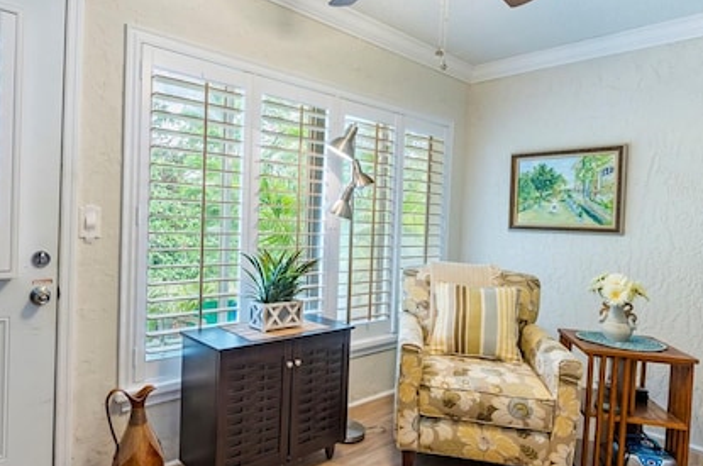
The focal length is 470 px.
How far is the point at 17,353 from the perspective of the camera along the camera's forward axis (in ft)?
5.57

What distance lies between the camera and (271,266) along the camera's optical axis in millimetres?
2301

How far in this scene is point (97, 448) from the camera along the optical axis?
1915mm

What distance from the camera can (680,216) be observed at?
308 cm

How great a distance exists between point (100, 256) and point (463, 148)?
9.74 ft

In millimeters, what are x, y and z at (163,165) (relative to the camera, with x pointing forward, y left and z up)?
(2086, 873, 312)

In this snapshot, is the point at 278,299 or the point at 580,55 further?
the point at 580,55

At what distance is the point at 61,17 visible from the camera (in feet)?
5.79

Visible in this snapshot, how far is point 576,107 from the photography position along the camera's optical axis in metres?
3.48

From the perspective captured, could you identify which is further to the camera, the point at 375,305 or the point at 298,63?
the point at 375,305

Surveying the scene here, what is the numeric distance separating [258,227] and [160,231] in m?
0.56

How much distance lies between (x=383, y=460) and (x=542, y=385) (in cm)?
87

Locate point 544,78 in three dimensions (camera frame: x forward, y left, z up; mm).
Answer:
(3636, -1373, 1119)

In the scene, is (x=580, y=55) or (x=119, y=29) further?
(x=580, y=55)

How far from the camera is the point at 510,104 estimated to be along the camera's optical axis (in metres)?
3.81

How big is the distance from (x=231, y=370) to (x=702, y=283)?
2.74 metres

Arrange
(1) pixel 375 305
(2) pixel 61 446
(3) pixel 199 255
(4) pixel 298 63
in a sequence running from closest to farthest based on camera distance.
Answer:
1. (2) pixel 61 446
2. (3) pixel 199 255
3. (4) pixel 298 63
4. (1) pixel 375 305

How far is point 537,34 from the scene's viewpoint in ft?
10.7

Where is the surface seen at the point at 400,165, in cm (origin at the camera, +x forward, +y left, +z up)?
(339, -32, 47)

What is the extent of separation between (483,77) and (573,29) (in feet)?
2.67

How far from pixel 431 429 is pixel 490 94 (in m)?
2.70

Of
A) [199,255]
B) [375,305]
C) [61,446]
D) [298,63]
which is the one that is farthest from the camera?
[375,305]

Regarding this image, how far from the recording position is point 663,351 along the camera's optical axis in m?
2.38
